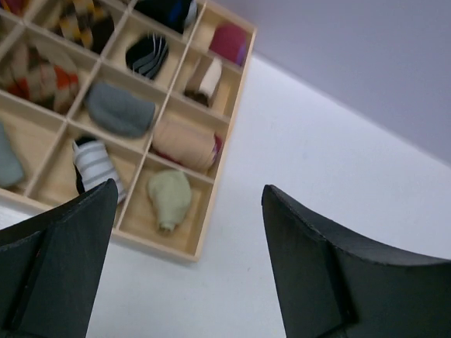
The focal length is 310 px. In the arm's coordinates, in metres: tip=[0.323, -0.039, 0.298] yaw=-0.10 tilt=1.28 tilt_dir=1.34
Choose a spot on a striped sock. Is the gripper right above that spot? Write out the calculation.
Striped sock: at (96, 169)
Spot straight below the gripper: (107, 241)
Error right in the picture ≈ -0.029 m
Error up in the picture ≈ 0.082 m
Picture right, in the arm's axes = (cos(yaw), sin(yaw)) = (cos(-0.10), sin(-0.10)) = (0.995, -0.100)
Picture up, in the arm's axes = (-sin(yaw), cos(yaw)) = (0.100, 0.995)
Move = error right × picture right + error up × picture up = -0.029 × (0.995, -0.100) + 0.082 × (0.100, 0.995) = (-0.021, 0.084) m
Goal = tip + move = (0.323, -0.039) + (-0.021, 0.084) = (0.302, 0.045) m
Length of the move = √((-0.021)² + 0.084²) = 0.087 m
Lined up (within 0.02 m)? 0.087 ≥ 0.02, so no
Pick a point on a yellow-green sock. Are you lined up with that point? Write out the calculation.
Yellow-green sock: at (169, 195)
Spot straight below the gripper: (107, 241)
Error right in the picture ≈ 0.069 m
Error up in the picture ≈ 0.060 m
Picture right, in the arm's axes = (cos(yaw), sin(yaw)) = (cos(-0.10), sin(-0.10)) = (0.995, -0.100)
Picture up, in the arm's axes = (-sin(yaw), cos(yaw)) = (0.100, 0.995)
Move = error right × picture right + error up × picture up = 0.069 × (0.995, -0.100) + 0.060 × (0.100, 0.995) = (0.075, 0.053) m
Goal = tip + move = (0.323, -0.039) + (0.075, 0.053) = (0.398, 0.014) m
Length of the move = √(0.075² + 0.053²) = 0.092 m
Lined up (within 0.02 m)? 0.092 ≥ 0.02, so no
